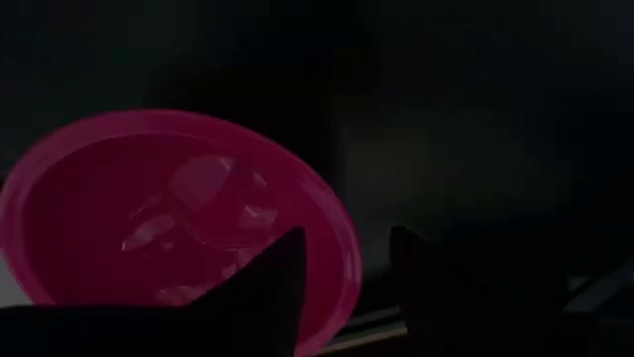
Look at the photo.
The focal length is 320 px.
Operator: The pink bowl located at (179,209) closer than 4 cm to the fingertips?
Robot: No.
